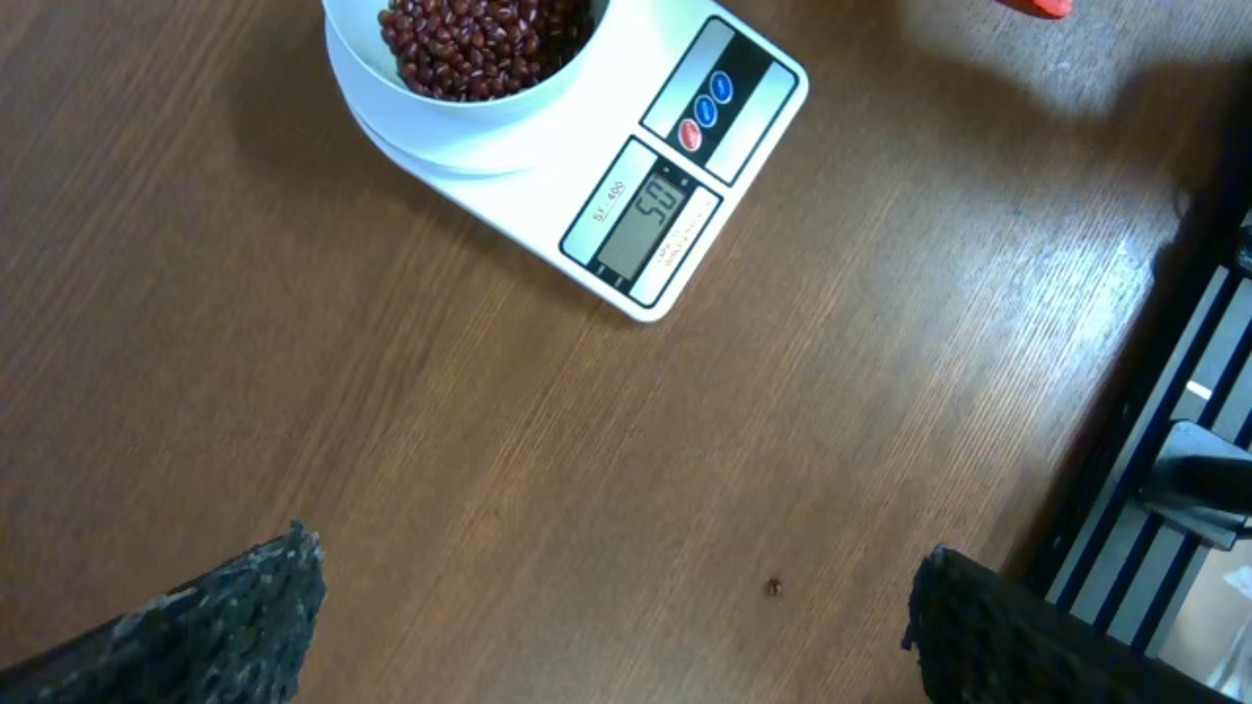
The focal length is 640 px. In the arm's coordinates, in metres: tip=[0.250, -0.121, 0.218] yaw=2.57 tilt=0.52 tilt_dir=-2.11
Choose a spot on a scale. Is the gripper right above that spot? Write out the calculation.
Scale: at (607, 175)
Spot straight below the gripper: (634, 450)
Offset right in the image ≈ -0.014 m
Offset up in the image ≈ 0.135 m
Image right, in the arm's axes = (cos(yaw), sin(yaw)) = (cos(2.57), sin(2.57)) = (-0.841, 0.541)
Image up, in the arm's axes = (-sin(yaw), cos(yaw)) = (-0.541, -0.841)
Move = offset right × image right + offset up × image up = -0.014 × (-0.841, 0.541) + 0.135 × (-0.541, -0.841) = (-0.061, -0.121) m
Goal = tip + move = (0.250, -0.121) + (-0.061, -0.121) = (0.189, -0.242) m
Distance to move = √((-0.061)² + (-0.121)²) = 0.136 m
Lined up (within 0.02 m)? 0.136 ≥ 0.02, so no
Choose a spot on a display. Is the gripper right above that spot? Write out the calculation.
Display: at (654, 208)
Spot straight below the gripper: (634, 450)
Offset right in the image ≈ 0.009 m
Offset up in the image ≈ 0.120 m
Image right, in the arm's axes = (cos(yaw), sin(yaw)) = (cos(2.57), sin(2.57)) = (-0.841, 0.541)
Image up, in the arm's axes = (-sin(yaw), cos(yaw)) = (-0.541, -0.841)
Move = offset right × image right + offset up × image up = 0.009 × (-0.841, 0.541) + 0.120 × (-0.541, -0.841) = (-0.072, -0.096) m
Goal = tip + move = (0.250, -0.121) + (-0.072, -0.096) = (0.178, -0.217) m
Distance to move = √((-0.072)² + (-0.096)²) = 0.120 m
Lined up (within 0.02 m)? 0.120 ≥ 0.02, so no
